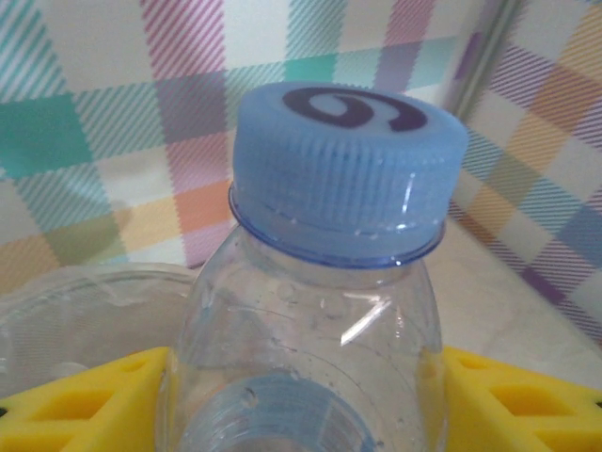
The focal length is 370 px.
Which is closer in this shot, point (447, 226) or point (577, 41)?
point (577, 41)

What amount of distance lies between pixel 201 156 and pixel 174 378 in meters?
0.48

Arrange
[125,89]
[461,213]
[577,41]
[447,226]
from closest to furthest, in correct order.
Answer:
[125,89] → [577,41] → [447,226] → [461,213]

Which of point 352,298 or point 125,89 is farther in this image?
point 125,89

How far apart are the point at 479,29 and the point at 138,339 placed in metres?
0.74

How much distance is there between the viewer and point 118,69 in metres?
0.39

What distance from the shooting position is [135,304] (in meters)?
0.34

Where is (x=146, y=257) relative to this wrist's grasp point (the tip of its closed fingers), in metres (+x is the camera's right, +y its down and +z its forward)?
(-0.244, 0.014, 0.508)

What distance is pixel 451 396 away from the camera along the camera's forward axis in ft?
0.25

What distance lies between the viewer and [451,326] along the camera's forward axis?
0.63m

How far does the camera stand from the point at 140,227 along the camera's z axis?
1.821 ft

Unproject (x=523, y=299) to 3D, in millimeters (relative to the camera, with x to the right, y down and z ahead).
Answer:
(428, 136, 687)

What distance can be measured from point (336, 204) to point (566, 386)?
0.182 ft

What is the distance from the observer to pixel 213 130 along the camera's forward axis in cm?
50.9

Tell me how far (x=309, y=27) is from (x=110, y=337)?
0.44 m

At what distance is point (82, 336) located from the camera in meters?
0.34

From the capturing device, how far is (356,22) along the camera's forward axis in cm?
51.4

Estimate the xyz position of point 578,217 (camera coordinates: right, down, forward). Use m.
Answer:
(0.511, -0.018, 0.658)

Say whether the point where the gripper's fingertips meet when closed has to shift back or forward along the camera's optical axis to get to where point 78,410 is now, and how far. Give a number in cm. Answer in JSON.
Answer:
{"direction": "back", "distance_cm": 2.2}

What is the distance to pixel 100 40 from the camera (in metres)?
0.37

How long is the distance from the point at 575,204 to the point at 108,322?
2.493 ft

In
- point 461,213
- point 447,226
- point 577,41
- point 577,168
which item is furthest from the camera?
point 461,213

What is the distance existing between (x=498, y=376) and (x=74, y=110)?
458mm

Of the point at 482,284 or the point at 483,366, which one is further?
the point at 482,284

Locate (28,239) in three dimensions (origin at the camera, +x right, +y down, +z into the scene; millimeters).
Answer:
(-344, 16, 471)

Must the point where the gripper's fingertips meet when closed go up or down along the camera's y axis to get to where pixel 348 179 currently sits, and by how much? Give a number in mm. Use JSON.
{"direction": "up", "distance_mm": 44}

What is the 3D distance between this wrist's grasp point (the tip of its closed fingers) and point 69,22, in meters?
0.40
